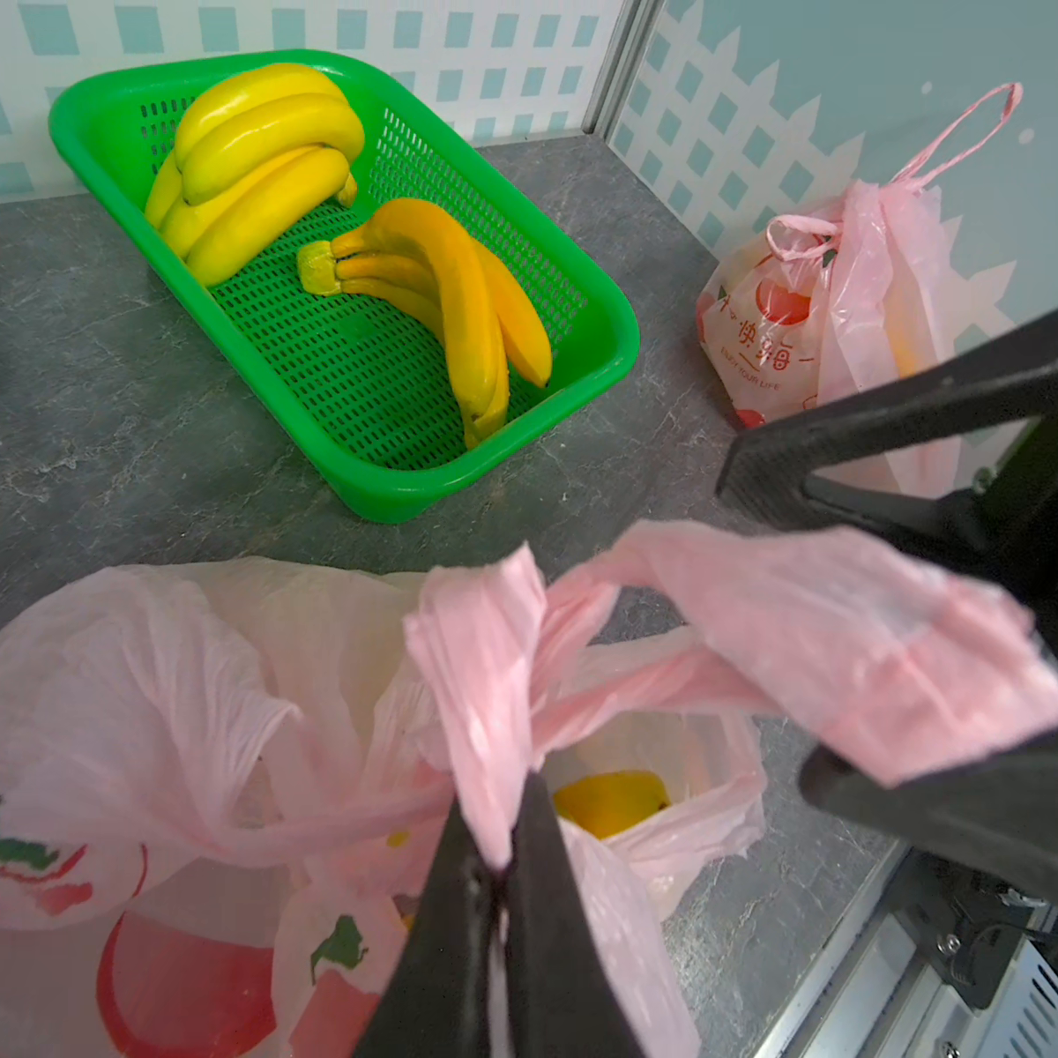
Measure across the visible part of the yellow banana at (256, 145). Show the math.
True size ~ 13.6 cm
Edges: (181, 167), (357, 118)
Size in pixels = sqrt((357 - 181)**2 + (167 - 118)**2) = 183 px
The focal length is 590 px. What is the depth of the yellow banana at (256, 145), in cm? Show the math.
Distance from the camera = focal length * true size / size in pixels = 590 * 13.6 / 183 = 43.8 cm
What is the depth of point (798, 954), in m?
0.336
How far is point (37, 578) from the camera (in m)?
0.327
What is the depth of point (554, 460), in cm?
47.3
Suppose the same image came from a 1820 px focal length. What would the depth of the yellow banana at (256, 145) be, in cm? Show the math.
Distance from the camera = focal length * true size / size in pixels = 1820 * 13.6 / 183 = 135.3 cm
